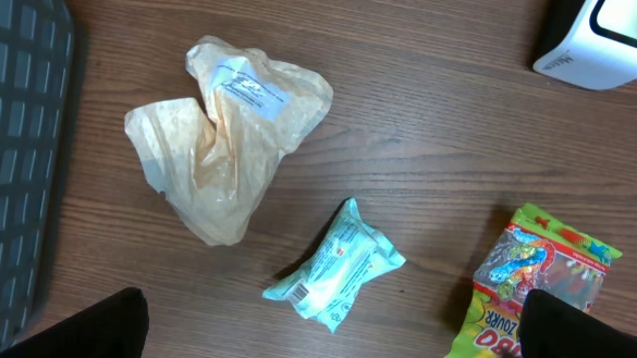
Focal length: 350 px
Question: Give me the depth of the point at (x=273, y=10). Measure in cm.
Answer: I'd estimate 36.2cm.

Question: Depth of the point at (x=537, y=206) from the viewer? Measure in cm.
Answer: Roughly 38.0cm from the viewpoint.

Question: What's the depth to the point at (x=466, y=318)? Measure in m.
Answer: About 0.351m from the camera.

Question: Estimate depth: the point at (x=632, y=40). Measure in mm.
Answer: About 303mm.

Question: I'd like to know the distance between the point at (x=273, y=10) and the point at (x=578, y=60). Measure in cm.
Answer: Just about 30.1cm.

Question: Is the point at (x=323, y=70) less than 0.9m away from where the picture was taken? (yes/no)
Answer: Yes

